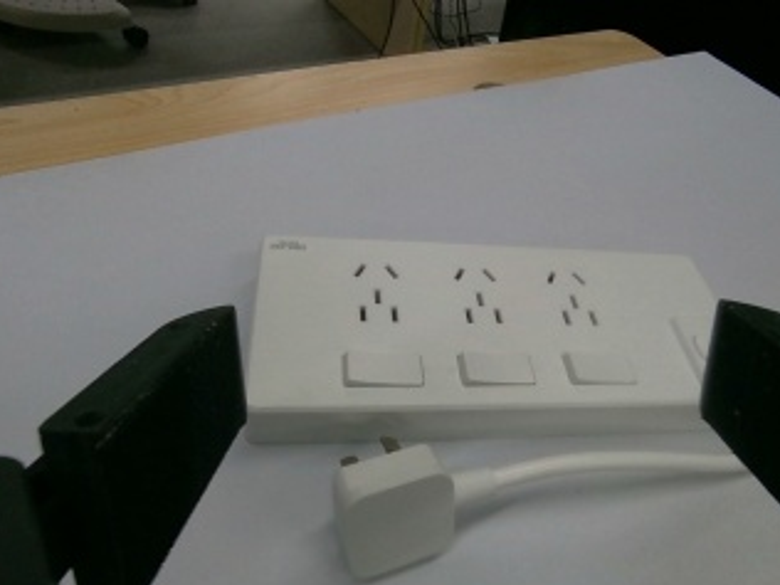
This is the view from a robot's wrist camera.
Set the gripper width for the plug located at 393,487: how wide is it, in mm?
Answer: 37 mm
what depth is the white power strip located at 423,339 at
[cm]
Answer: 20.9 cm
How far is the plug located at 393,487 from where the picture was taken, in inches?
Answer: 6.2 in
